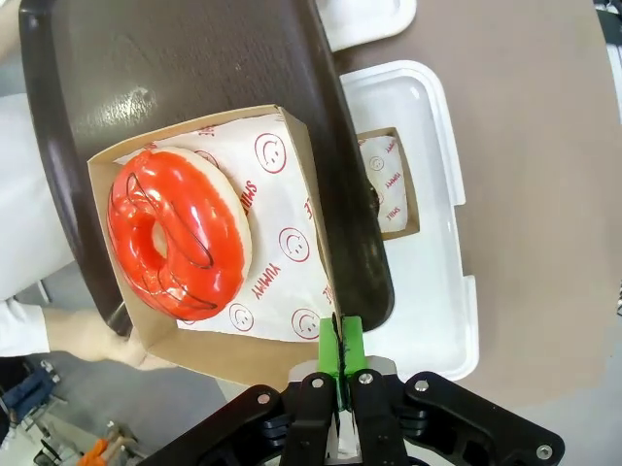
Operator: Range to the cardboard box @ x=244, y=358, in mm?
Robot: 188
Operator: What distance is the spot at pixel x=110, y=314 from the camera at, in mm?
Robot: 301
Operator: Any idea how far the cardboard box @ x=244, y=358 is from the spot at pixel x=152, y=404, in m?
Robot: 2.855
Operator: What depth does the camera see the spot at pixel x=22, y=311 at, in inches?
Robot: 16.1
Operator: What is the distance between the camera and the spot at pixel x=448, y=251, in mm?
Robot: 438
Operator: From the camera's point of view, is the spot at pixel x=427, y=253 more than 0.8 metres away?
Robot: no
